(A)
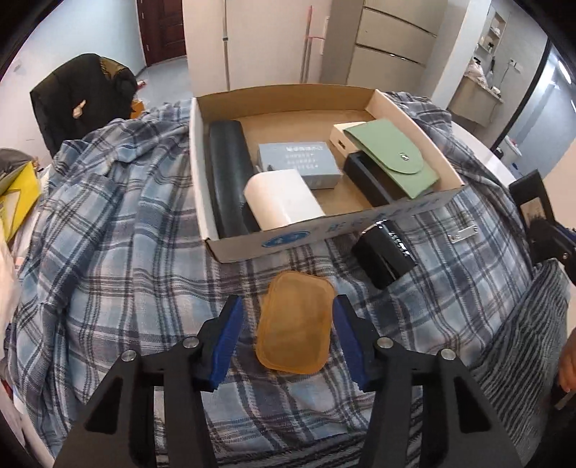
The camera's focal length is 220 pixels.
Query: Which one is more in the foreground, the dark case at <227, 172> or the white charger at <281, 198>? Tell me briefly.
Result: The white charger, it seems.
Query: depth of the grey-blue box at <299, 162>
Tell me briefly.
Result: About 17.6 centimeters from the camera.
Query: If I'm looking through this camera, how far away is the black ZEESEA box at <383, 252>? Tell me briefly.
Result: Maybe 13.9 centimeters.
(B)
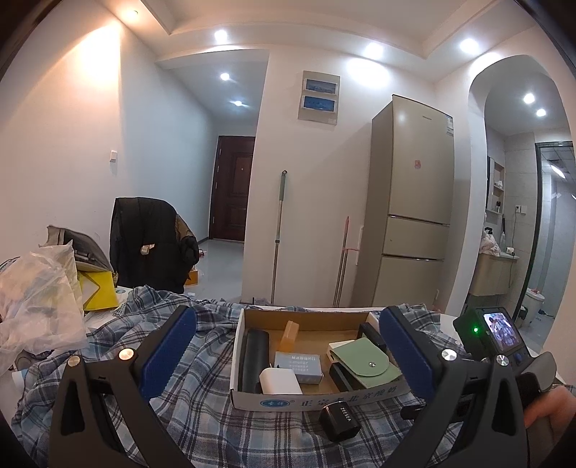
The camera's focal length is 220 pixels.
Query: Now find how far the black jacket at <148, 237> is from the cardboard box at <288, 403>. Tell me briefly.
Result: Approximately 139.9 centimeters.
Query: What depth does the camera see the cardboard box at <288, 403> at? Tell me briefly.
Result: Close to 19.6 centimeters.
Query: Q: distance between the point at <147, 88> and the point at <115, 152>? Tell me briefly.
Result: Around 82.2 centimeters, point to point.
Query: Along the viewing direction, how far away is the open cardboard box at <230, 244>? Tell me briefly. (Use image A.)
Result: I'd estimate 12.5 centimeters.
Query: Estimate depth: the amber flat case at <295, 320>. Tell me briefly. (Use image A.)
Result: 12.3 centimeters from the camera.
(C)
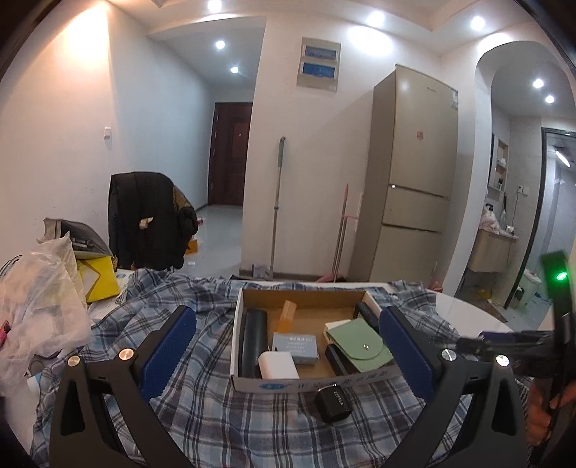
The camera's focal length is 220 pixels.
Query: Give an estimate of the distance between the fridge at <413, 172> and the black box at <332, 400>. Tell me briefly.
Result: Around 136.3 centimeters.
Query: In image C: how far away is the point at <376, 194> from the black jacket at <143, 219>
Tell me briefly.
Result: About 156.4 centimeters.
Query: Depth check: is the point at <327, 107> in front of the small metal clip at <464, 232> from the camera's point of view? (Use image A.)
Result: No.
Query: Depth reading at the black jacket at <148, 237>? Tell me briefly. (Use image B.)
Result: The depth is 123.7 centimeters.
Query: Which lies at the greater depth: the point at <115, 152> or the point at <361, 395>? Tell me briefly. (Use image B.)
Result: The point at <115, 152> lies farther out.
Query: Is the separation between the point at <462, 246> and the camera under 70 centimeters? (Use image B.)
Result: No.
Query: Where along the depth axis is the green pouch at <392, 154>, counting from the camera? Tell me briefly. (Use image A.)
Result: Around 18.6 centimeters.
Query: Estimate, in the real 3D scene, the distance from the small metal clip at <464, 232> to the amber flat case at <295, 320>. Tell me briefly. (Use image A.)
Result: Roughly 20.7 centimeters.
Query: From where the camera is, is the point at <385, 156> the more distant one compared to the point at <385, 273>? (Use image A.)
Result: Yes.
